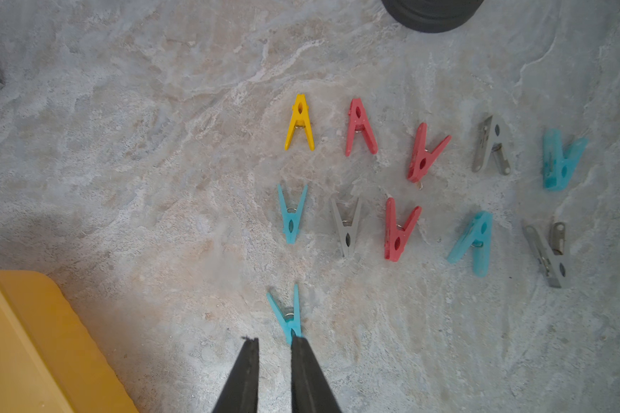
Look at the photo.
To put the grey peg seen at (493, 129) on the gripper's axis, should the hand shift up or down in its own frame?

up

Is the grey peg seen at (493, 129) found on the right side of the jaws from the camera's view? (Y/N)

Y.

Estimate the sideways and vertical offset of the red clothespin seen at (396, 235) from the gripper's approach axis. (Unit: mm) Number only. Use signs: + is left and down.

-111, 31

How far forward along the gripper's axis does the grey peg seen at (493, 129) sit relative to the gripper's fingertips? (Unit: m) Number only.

0.18

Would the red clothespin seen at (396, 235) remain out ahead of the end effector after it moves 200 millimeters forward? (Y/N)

N.

